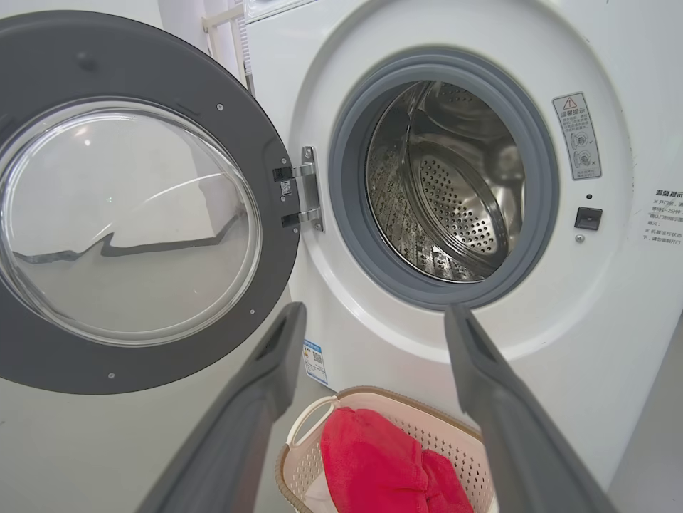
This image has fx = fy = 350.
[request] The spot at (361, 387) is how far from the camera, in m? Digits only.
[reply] 0.600
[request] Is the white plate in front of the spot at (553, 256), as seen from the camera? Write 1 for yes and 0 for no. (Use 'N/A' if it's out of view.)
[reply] N/A
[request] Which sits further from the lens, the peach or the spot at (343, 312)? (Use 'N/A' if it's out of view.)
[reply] N/A
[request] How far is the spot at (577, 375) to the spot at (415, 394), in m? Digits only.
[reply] 0.266
